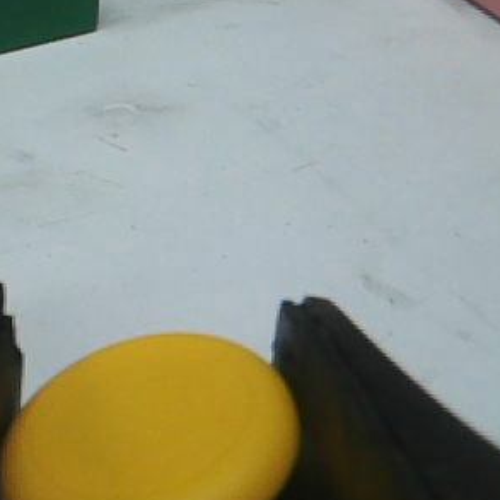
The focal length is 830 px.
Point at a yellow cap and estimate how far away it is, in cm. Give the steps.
Location: (147, 454)
Edges: (2, 491), (296, 417)
Size in pixels = √((296 - 2)² + (491 - 417)²) = 303 px
Real size ≈ 3.6 cm
Distance from the camera = focal length × real size / size in pixels = 830 × 3.6 / 303 = 9.9 cm
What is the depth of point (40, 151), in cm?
26.6
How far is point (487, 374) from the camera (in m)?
0.21
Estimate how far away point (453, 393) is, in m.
0.21
